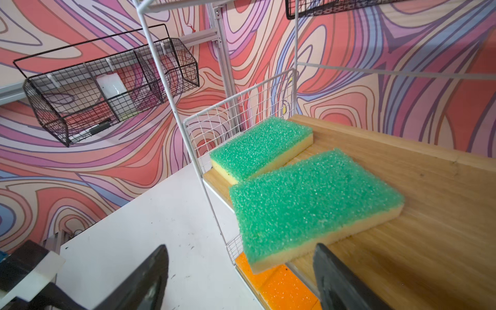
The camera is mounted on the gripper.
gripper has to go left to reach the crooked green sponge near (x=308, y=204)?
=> no
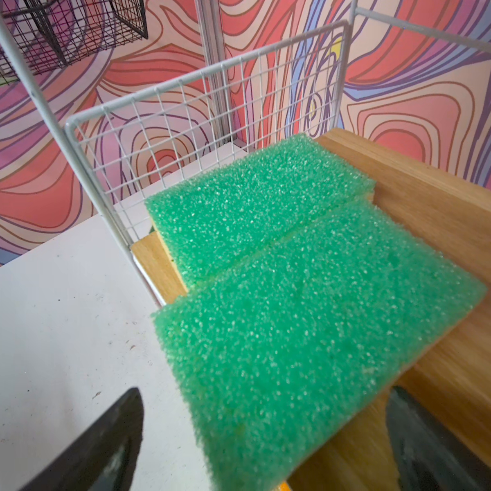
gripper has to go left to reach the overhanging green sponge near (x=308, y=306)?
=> no
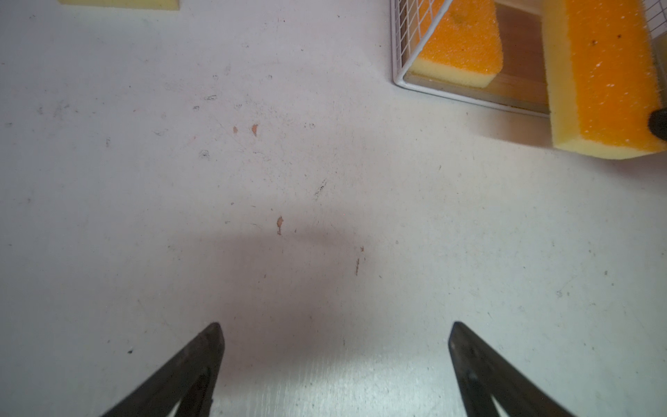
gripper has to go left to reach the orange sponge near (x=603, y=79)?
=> no
